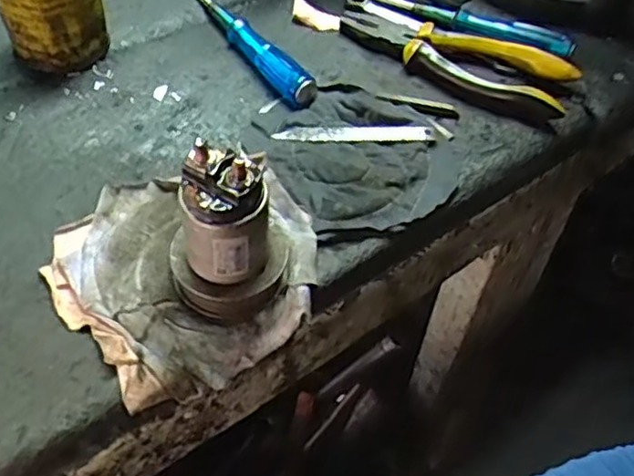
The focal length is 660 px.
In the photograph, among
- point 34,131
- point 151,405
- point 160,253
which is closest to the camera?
point 151,405

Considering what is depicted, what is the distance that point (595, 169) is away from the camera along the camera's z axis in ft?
2.014

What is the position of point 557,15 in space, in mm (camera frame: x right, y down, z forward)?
(218, -201, 595)

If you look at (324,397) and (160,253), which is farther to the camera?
(324,397)

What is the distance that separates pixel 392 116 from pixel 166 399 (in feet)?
0.879

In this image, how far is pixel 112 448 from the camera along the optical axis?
1.294 ft

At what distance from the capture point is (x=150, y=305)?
41.3cm

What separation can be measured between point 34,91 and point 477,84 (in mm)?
354

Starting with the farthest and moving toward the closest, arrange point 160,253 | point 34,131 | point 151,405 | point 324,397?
point 324,397 > point 34,131 > point 160,253 > point 151,405

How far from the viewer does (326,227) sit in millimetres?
453

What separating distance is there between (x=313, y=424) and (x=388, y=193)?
0.422 m

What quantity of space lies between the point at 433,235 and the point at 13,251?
295 mm

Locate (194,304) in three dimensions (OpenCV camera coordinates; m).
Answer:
(-0.076, 0.041, 0.414)

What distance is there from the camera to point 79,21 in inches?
20.34

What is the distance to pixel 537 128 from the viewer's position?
52.3 centimetres

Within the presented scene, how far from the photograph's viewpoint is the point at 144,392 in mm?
385

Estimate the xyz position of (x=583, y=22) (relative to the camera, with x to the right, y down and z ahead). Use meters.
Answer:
(0.238, -0.193, 0.589)

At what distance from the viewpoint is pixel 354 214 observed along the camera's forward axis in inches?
17.99

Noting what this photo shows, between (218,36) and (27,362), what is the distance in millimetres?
325

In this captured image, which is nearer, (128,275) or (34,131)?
(128,275)

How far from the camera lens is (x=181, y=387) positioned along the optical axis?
39.7 centimetres

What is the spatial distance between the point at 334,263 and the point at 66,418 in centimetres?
18.8

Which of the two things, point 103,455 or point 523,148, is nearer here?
point 103,455
